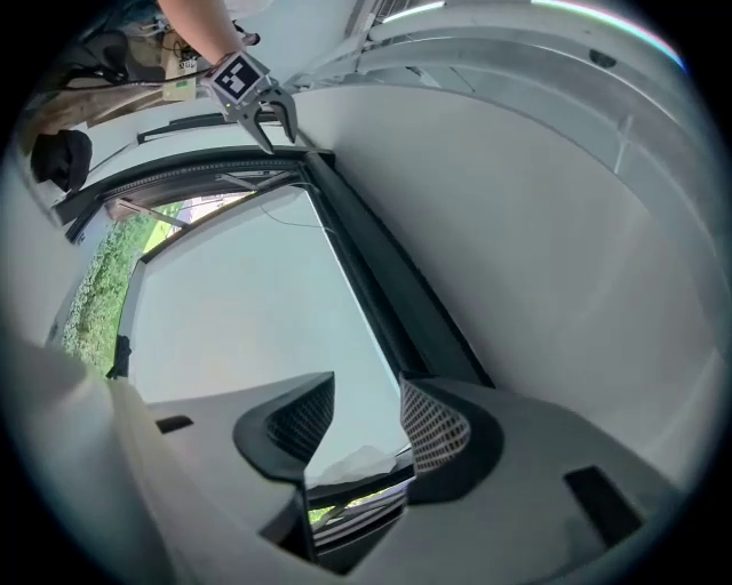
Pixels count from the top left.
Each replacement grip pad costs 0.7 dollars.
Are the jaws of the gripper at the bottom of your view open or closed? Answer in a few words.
They are open
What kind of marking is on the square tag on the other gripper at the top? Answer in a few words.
A black and white blocky pattern
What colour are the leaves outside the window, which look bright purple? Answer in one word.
Green
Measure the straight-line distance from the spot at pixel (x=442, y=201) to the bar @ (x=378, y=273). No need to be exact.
It comes to 17 centimetres.
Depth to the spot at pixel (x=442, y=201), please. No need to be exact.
That's 27 centimetres.
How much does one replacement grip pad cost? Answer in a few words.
0.7 dollars
